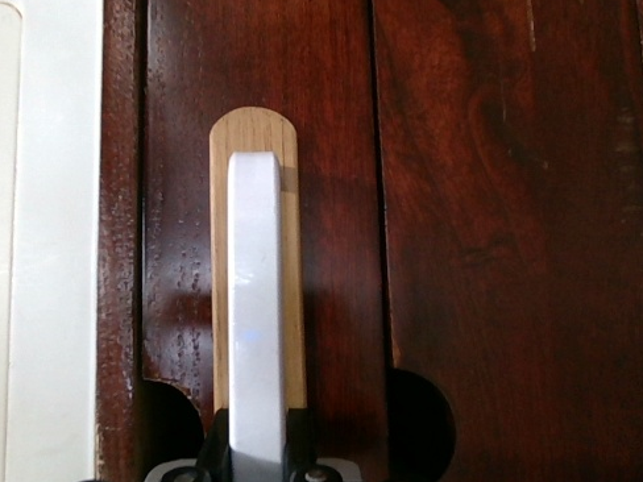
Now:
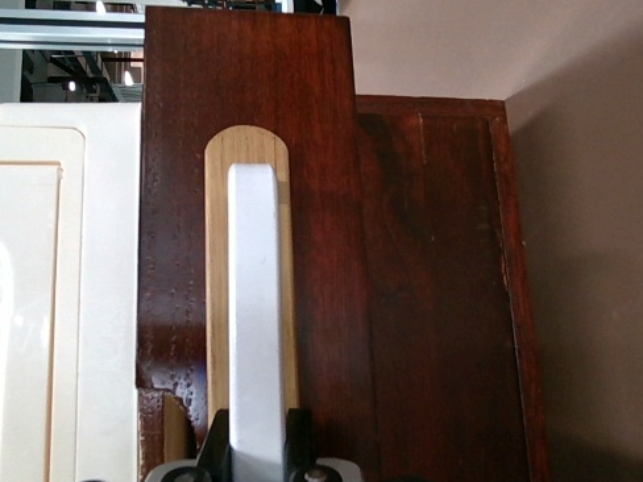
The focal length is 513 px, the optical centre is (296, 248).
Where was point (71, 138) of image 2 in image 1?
[2, 18]
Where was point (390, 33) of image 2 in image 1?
out of view
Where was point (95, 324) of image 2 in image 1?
[34, 291]
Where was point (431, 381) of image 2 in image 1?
[543, 384]
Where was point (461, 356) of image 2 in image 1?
[591, 346]
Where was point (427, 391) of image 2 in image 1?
[537, 400]
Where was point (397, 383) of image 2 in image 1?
[489, 387]
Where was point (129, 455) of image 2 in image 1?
hidden
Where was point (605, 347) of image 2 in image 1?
out of view
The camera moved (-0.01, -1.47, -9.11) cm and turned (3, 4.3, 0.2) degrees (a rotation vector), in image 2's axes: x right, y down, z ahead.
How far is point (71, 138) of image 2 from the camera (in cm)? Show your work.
Same point in image 1: (2, 18)
Lens distortion: small
With the camera's turn undone = (2, 18) rotated by (-3, -4.3, -0.2) degrees = (-45, 41)
Disparity in x = -45 - 71 = -116 px
Pixels from centre = -45 - 296 = -341 px
Depth = (focal length × move right - pixels from centre × move ahead) / disparity = (513 × (-0.01) - (-341) × (-9.11)) / (-116) = (-5.13 - 3106.51) / (-116) = -3111.64 / (-116) = 26.8 cm
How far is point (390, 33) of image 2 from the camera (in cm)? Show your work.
Same point in image 1: out of view, so can't triangulate
Depth ≈ 49.9 cm
